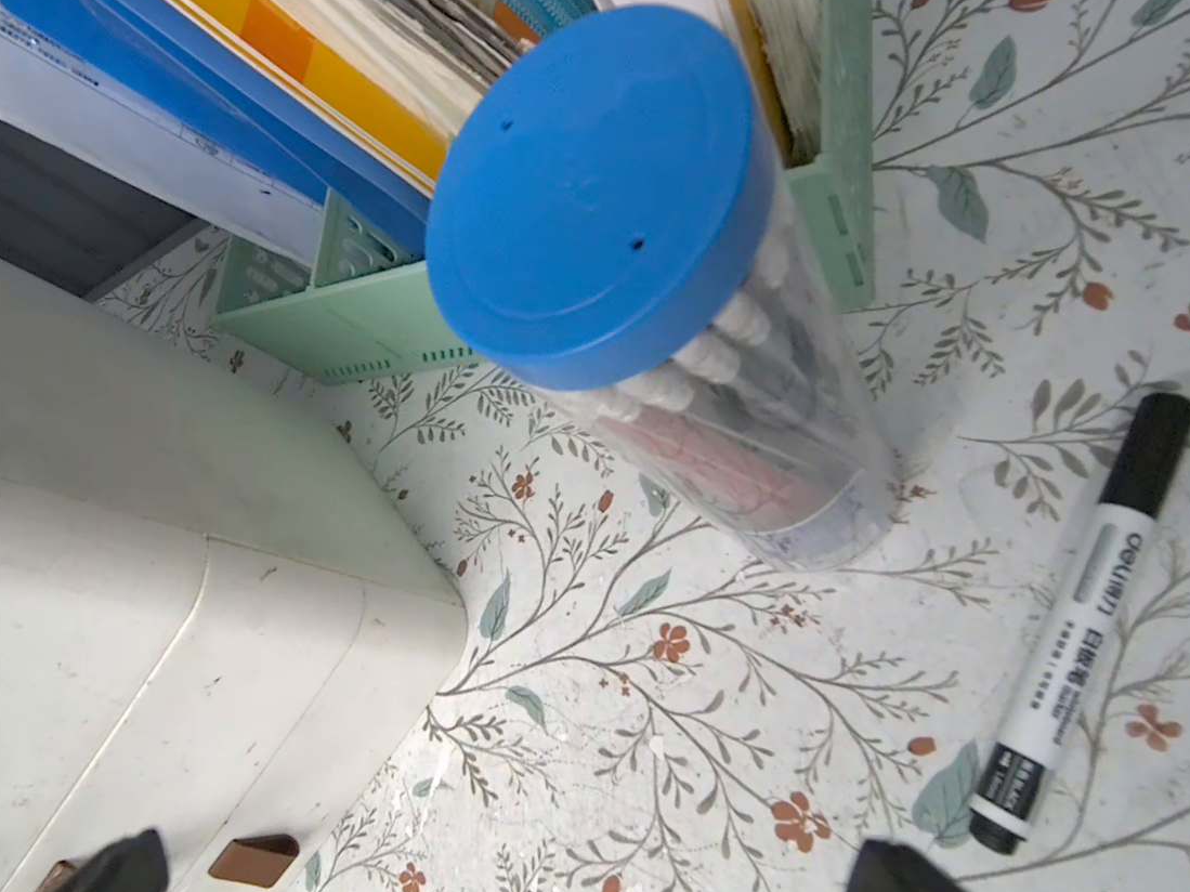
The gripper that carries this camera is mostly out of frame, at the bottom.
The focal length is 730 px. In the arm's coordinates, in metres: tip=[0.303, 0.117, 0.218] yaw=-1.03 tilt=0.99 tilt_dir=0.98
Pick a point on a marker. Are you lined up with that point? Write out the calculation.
Marker: pixel (1077, 630)
Where the gripper would land if lowered vertically: (839, 829)
Error right in the image: about 0.080 m
Error up in the image: about 0.054 m
Image right, in the arm's axes = (cos(yaw), sin(yaw)) = (cos(-1.03), sin(-1.03)) = (0.515, -0.857)
Image up, in the arm's axes = (-sin(yaw), cos(yaw)) = (0.857, 0.515)
Move = error right * image right + error up * image up = 0.080 * (0.515, -0.857) + 0.054 * (0.857, 0.515) = (0.087, -0.041) m
New position = tip + move = (0.303, 0.117) + (0.087, -0.041) = (0.390, 0.076) m
Distance to move = sqrt(0.087^2 + (-0.041)^2) = 0.096 m
Lined up (within 0.02 m)? 0.096 >= 0.02, so no
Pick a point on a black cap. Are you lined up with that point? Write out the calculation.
Black cap: pixel (1164, 418)
Where the gripper would land if lowered vertically: (839, 829)
Error right in the image: about 0.116 m
Error up in the image: about 0.114 m
Image right, in the arm's axes = (cos(yaw), sin(yaw)) = (cos(-1.03), sin(-1.03)) = (0.515, -0.857)
Image up, in the arm's axes = (-sin(yaw), cos(yaw)) = (0.857, 0.515)
Move = error right * image right + error up * image up = 0.116 * (0.515, -0.857) + 0.114 * (0.857, 0.515) = (0.157, -0.041) m
New position = tip + move = (0.303, 0.117) + (0.157, -0.041) = (0.460, 0.076) m
Distance to move = sqrt(0.157^2 + (-0.041)^2) = 0.162 m
Lined up (within 0.02 m)? 0.162 >= 0.02, so no
